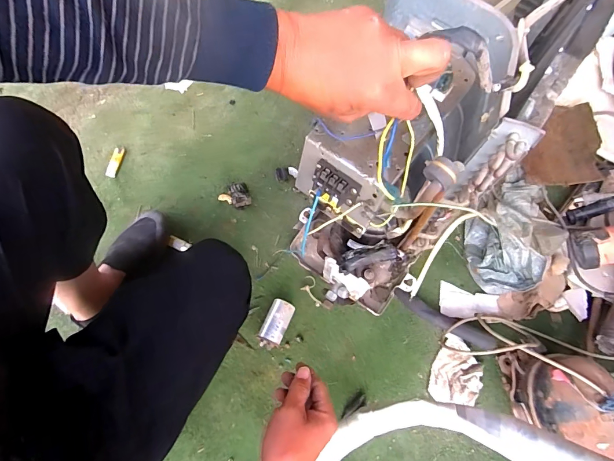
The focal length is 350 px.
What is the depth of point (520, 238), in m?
0.774
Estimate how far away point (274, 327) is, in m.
0.723
